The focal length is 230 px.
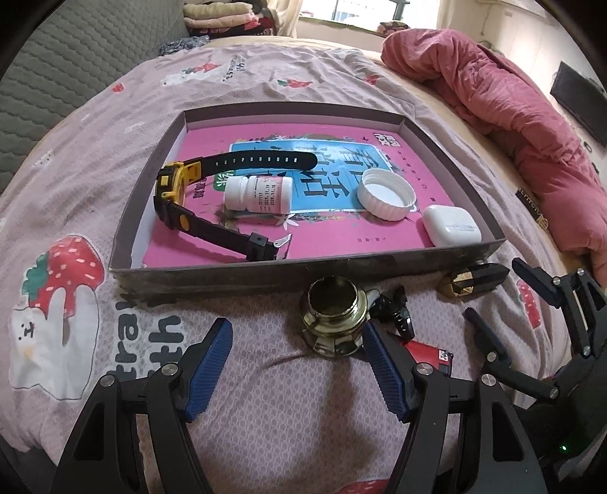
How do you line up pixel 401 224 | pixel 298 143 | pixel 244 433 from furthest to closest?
pixel 298 143 > pixel 401 224 > pixel 244 433

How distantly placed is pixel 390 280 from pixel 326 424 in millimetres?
106

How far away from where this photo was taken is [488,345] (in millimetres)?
126

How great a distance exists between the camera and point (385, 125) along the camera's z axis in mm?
276

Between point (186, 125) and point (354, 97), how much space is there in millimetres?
322

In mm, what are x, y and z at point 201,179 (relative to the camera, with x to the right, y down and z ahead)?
(-82, -68, 175)

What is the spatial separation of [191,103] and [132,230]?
0.290m

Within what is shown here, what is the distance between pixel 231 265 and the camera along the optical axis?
0.112 meters

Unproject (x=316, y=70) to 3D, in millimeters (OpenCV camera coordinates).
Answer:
(39, -440, 411)

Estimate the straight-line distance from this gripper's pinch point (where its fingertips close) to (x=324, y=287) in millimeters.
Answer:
25

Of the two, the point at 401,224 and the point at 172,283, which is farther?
the point at 401,224

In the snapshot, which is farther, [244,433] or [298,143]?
[298,143]

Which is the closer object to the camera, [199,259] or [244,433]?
[244,433]

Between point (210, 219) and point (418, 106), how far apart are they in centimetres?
47.8

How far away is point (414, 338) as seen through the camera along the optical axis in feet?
0.462

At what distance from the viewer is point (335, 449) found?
0.327ft

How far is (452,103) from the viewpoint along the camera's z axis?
550 mm

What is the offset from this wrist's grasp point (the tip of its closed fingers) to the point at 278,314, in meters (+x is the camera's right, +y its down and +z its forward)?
(-0.013, -0.002, 0.010)

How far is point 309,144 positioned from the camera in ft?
0.767

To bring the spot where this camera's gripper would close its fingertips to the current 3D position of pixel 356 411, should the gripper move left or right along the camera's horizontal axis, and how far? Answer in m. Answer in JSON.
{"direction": "right", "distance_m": 0.033}

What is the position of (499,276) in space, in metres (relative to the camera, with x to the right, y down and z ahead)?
(0.186, 0.015, 0.160)

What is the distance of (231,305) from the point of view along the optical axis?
0.457ft

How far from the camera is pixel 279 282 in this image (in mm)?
134

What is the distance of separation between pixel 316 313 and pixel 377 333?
3.3cm

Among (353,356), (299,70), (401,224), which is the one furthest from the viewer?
(299,70)

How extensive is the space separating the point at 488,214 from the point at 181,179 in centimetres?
26.9

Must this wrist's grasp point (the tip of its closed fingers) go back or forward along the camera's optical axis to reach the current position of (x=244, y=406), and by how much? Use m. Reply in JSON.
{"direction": "back", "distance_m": 0.022}
